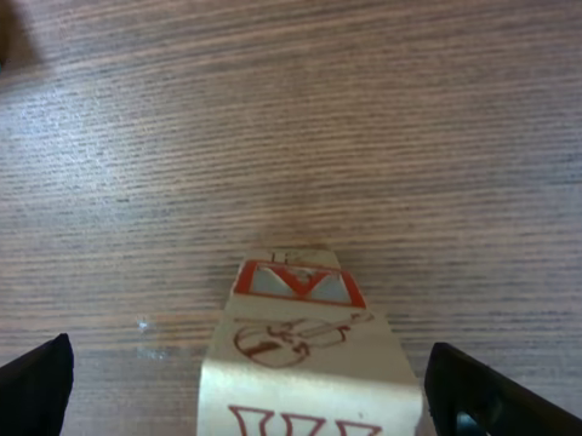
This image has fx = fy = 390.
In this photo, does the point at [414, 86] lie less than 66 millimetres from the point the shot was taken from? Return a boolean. false
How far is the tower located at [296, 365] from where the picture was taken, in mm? That's 58 millimetres.
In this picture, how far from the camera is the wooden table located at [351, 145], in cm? The depth is 14 centimetres.
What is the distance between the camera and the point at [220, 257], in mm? Roughly 144 millimetres.
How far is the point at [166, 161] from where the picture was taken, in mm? Depth: 138 millimetres.
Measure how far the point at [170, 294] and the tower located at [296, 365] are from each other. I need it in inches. My estimate is 4 inches.
